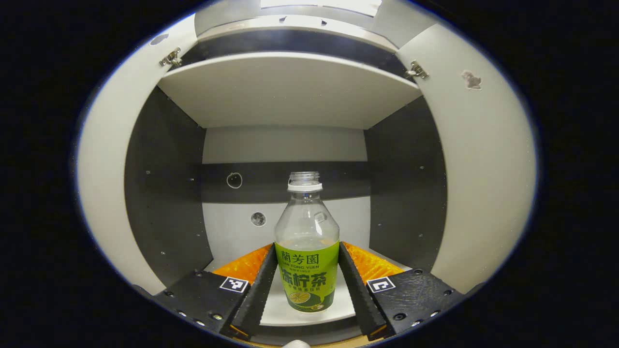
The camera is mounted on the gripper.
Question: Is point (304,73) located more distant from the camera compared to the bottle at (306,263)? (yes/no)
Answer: yes

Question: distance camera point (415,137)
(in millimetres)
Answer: 262 millimetres from the camera.

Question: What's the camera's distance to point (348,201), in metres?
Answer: 0.405 metres or so.

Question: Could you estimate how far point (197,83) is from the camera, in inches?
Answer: Roughly 6.8 inches from the viewpoint.

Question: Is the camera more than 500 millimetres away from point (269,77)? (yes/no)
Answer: no

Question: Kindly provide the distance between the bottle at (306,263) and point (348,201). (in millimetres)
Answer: Roughly 321 millimetres in a straight line.

